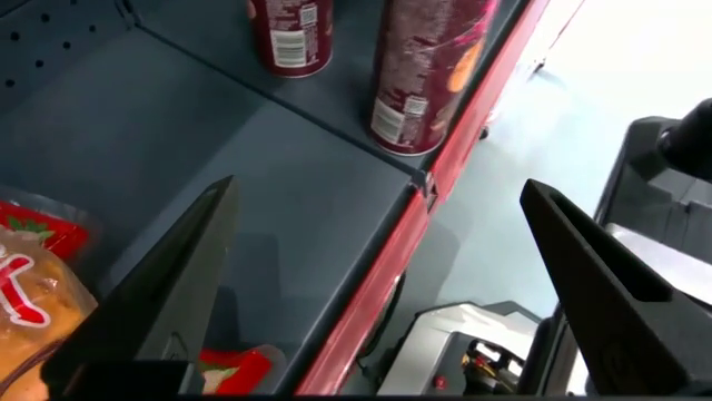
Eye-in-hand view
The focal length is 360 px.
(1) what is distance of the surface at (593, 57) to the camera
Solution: About 1.738m.
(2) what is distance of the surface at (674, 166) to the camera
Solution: About 0.460m.
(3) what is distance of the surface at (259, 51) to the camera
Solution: About 0.306m.
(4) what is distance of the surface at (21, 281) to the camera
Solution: About 0.148m.
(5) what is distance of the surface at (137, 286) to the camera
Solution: About 0.079m.
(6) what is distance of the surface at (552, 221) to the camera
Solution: About 0.115m.
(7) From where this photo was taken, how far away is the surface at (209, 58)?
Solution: About 0.317m.
